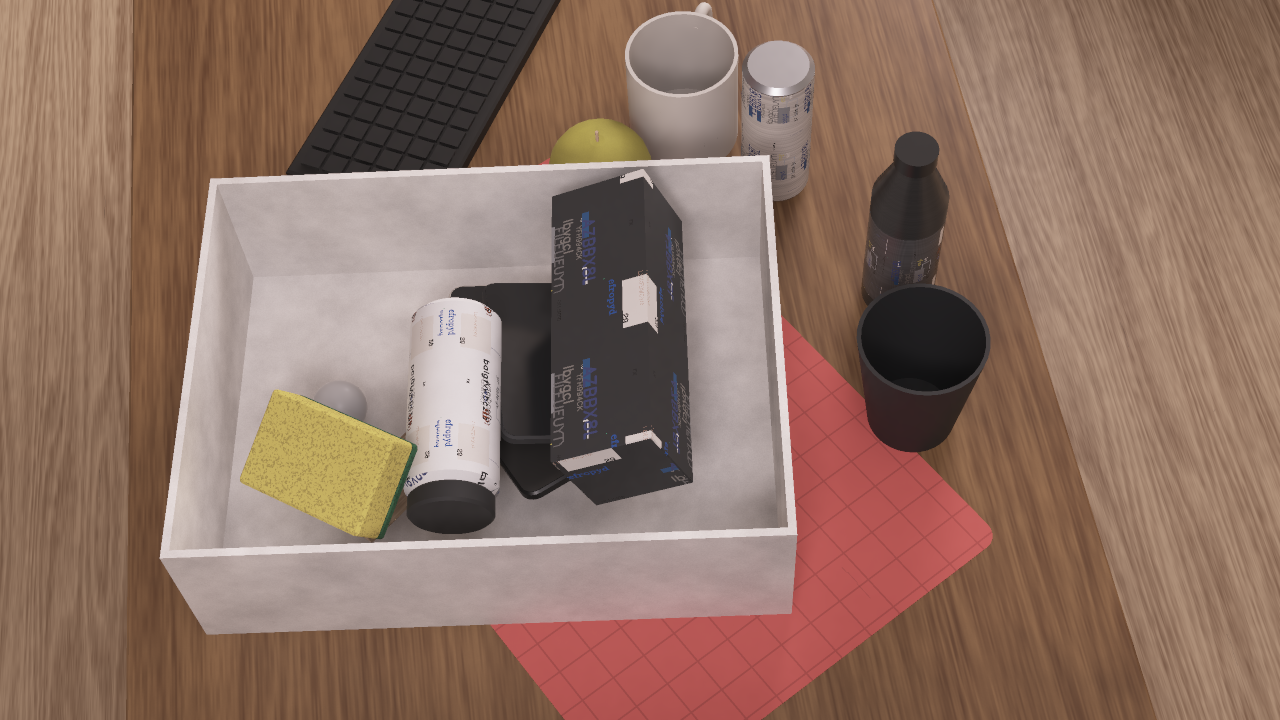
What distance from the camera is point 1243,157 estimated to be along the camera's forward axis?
2.23 m

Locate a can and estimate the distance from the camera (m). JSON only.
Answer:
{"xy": [779, 112], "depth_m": 1.312}

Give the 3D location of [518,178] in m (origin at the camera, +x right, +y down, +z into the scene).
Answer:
(-0.087, -0.130, 1.289)

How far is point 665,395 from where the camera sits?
1168 millimetres

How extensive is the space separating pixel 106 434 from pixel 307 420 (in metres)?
0.98

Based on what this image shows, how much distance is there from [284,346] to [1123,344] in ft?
3.64

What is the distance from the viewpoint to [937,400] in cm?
120.0

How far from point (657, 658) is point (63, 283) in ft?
4.12

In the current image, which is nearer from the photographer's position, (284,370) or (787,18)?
(284,370)

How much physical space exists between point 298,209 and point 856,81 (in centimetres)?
46.8

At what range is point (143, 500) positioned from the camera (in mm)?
1291

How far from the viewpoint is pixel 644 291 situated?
1185 millimetres

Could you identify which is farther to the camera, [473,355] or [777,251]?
[777,251]

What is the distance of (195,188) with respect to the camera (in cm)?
143.9

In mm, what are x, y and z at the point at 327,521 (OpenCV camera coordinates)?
(-202, 104, 1165)

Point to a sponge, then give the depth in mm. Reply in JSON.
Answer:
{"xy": [328, 464], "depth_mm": 1171}

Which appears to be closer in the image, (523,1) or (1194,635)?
(523,1)

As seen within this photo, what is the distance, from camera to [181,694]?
3.974ft

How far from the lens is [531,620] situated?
4.016ft
